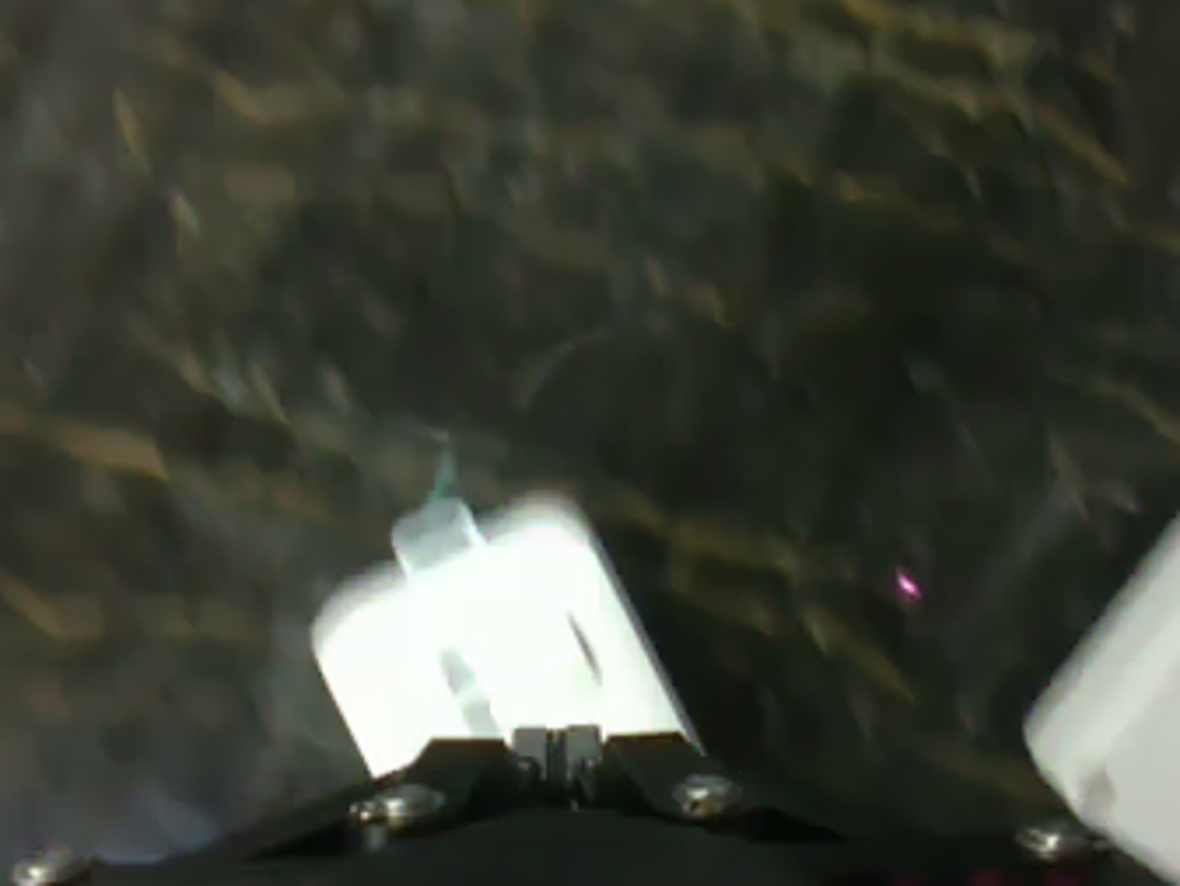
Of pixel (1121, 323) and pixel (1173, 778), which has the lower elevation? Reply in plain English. Pixel (1121, 323) is lower.
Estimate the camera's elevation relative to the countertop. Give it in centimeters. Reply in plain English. The camera is at 40 cm.
